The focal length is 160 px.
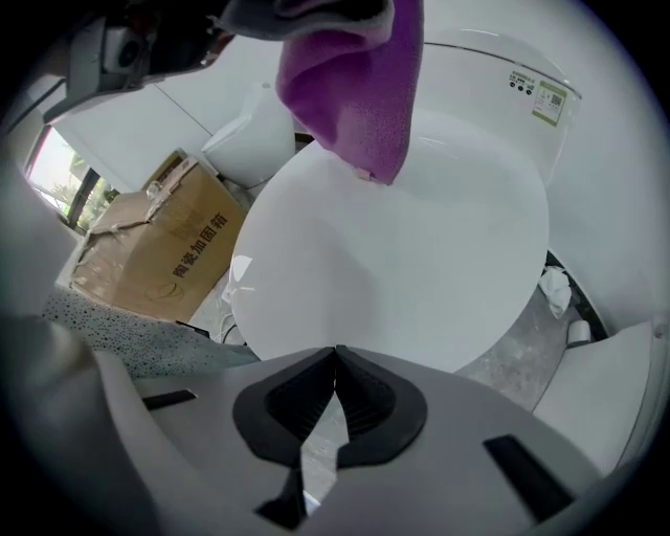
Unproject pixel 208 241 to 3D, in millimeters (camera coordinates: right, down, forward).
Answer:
(-559, -128, 582)

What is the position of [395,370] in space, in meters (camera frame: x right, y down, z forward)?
(0.031, 0.052, 0.072)

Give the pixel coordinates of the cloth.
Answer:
(351, 84)

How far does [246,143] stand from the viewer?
2.374ft

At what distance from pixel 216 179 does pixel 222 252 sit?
33.2 cm

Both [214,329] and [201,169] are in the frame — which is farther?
[214,329]

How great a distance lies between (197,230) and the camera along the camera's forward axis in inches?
20.56

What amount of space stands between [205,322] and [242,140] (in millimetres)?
1032

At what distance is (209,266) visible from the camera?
63.9 centimetres

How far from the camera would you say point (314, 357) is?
89 mm

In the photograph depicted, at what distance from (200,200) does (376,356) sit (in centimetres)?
75.0

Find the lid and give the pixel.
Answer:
(419, 242)

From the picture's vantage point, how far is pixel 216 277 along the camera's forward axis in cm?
69.1

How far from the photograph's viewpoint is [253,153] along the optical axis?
31.23 inches

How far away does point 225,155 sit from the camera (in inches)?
28.19

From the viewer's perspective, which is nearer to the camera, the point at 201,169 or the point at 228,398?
the point at 228,398

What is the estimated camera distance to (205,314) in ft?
2.153

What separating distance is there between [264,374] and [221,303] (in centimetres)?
78.7

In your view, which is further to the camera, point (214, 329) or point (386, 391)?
point (214, 329)
